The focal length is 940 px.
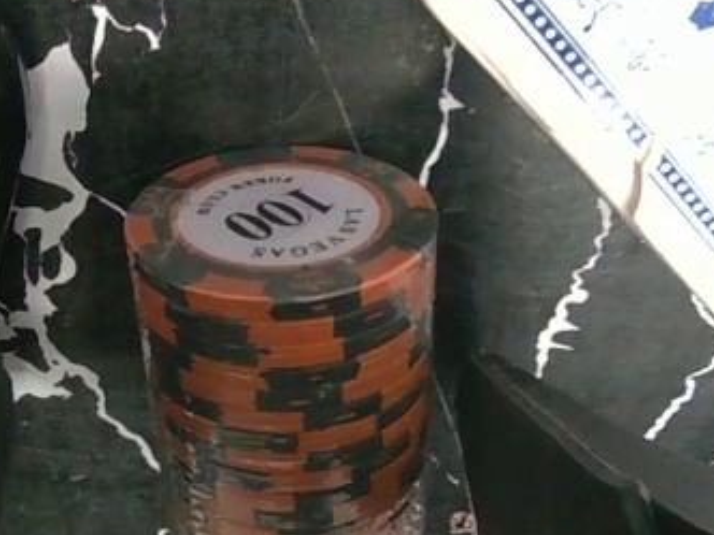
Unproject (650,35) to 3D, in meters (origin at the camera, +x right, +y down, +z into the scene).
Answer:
(0.034, -0.027, 0.113)

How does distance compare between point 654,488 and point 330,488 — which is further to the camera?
point 330,488

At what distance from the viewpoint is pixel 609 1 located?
0.111m

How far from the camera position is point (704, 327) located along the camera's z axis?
16.0cm

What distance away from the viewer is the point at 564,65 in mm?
114

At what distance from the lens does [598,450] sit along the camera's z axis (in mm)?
103

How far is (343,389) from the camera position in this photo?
0.378 feet

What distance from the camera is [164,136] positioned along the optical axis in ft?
0.441

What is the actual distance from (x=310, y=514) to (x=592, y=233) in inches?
2.44

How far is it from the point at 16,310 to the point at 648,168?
3.85 inches

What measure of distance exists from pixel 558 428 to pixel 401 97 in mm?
52

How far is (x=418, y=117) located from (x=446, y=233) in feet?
0.066

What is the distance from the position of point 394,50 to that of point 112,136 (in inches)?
1.67

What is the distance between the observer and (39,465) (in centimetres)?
16.6

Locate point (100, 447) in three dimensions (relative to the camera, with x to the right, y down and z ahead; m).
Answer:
(-0.047, 0.033, 0.164)

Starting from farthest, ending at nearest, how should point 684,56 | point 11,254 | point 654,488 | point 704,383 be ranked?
point 704,383
point 11,254
point 684,56
point 654,488

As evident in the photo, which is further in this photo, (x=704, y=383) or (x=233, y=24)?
(x=704, y=383)

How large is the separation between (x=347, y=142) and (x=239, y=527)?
57 millimetres

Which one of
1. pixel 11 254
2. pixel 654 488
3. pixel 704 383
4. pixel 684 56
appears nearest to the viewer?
pixel 654 488

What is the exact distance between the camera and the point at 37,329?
150 mm

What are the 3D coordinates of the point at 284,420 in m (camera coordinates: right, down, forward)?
(-0.009, 0.019, 0.116)

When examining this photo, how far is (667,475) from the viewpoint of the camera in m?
0.096
